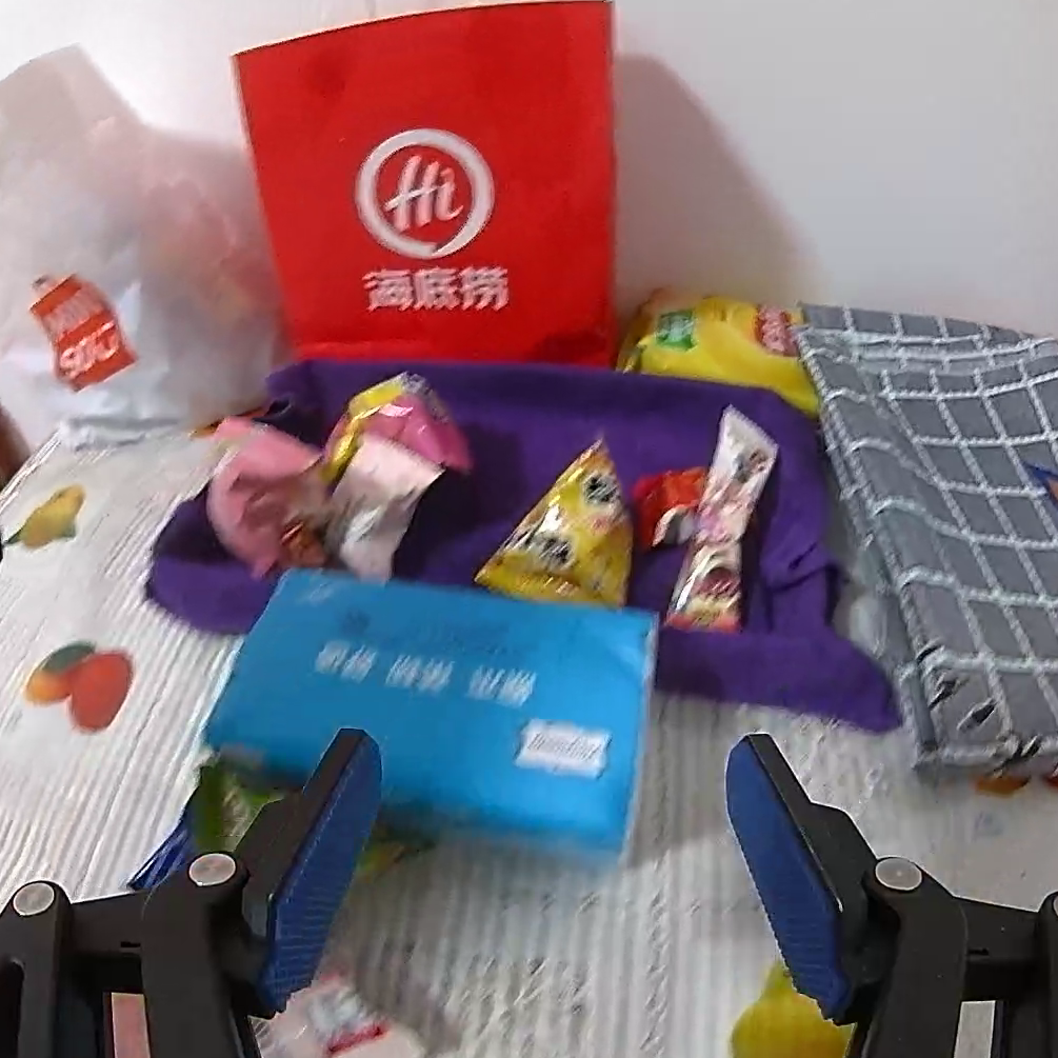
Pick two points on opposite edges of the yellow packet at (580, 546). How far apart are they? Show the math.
Real size: about 5.7 cm
Edge pixels: (534, 507), (626, 585)
Size in pixels = sqrt((626 - 534)^2 + (585 - 507)^2) = 121 px
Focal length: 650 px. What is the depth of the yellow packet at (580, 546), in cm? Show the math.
Depth = focal length * real size / size in pixels = 650 * 5.7 / 121 = 30.6 cm
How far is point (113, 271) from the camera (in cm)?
32.2
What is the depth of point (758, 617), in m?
0.294
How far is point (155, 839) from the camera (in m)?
0.228
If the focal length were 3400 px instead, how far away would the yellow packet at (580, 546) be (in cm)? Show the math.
Depth = focal length * real size / size in pixels = 3400 * 5.7 / 121 = 160.2 cm
